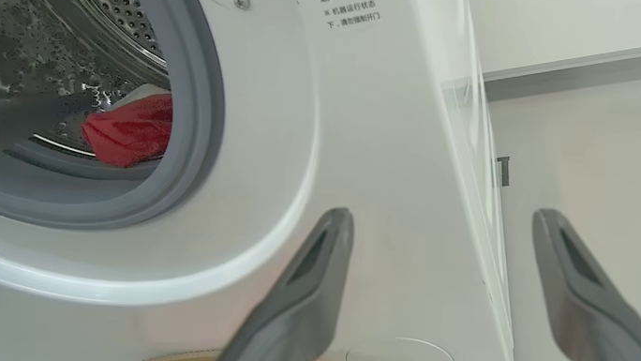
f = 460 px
the point at (390, 231) range from camera: 0.31 m.
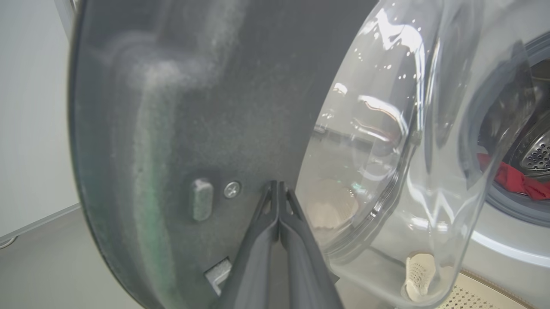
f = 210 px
the point at (472, 259) range from camera: 0.40 m.
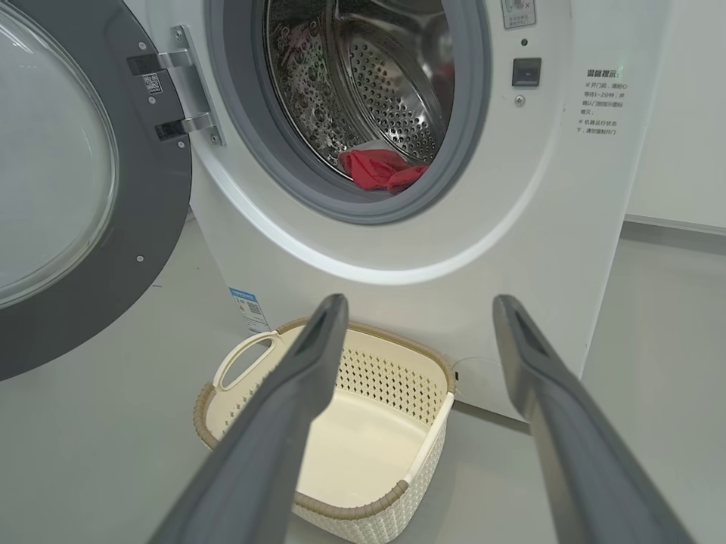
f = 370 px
the point at (489, 112) range from camera: 0.29 m.
